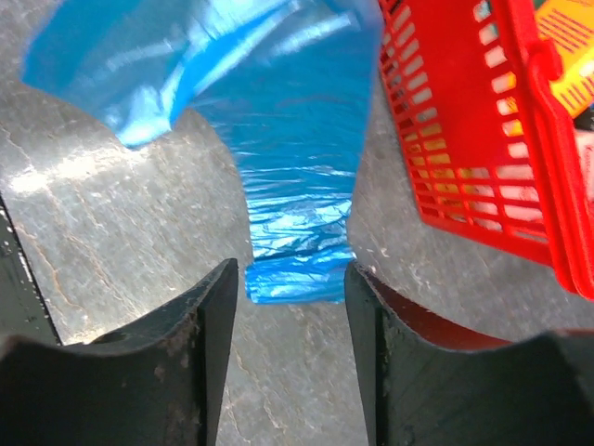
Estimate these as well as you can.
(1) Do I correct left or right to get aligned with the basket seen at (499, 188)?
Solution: right
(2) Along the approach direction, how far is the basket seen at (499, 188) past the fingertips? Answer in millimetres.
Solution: 115
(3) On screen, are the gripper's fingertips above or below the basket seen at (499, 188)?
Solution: below
